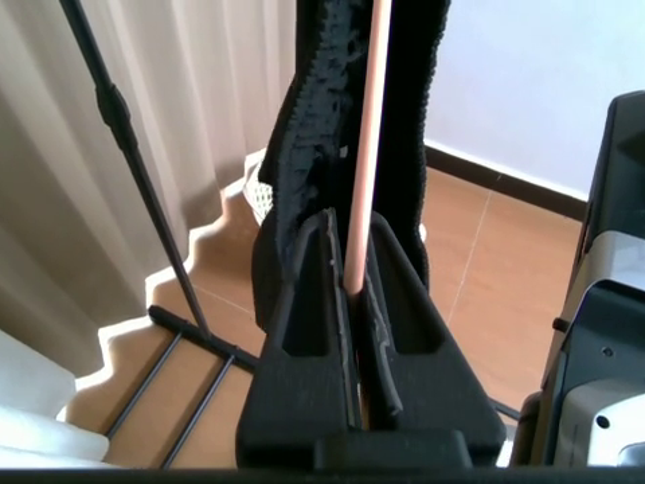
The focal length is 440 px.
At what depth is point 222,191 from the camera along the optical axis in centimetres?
142.8

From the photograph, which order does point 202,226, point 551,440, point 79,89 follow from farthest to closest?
point 202,226, point 79,89, point 551,440

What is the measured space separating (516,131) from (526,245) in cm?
35.8

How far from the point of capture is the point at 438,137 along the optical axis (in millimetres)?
1495

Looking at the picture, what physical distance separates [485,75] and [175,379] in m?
1.197

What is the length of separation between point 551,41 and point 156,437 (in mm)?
1386

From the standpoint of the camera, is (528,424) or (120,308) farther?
(120,308)

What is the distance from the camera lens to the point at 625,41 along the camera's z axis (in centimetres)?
103.5

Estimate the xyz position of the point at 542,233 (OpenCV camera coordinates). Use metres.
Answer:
(0.711, -0.029, 1.430)

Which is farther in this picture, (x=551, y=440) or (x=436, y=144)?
(x=436, y=144)

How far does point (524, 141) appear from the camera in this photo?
1347 millimetres

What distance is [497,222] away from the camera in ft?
4.766

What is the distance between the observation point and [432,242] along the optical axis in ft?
4.646

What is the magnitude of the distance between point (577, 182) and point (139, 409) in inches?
55.43

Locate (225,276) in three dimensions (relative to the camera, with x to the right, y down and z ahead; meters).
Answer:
(-0.292, 0.102, 1.316)

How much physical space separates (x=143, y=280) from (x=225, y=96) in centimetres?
56.1

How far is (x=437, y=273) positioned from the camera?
135.0 centimetres

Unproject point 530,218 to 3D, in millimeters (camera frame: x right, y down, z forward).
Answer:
(686, -79, 1460)

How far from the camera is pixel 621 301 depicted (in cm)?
32.4

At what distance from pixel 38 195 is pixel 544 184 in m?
1.390

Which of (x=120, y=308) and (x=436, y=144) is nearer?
(x=120, y=308)

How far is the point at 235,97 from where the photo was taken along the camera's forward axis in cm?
124.7

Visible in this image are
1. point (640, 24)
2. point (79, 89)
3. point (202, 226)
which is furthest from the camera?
point (202, 226)
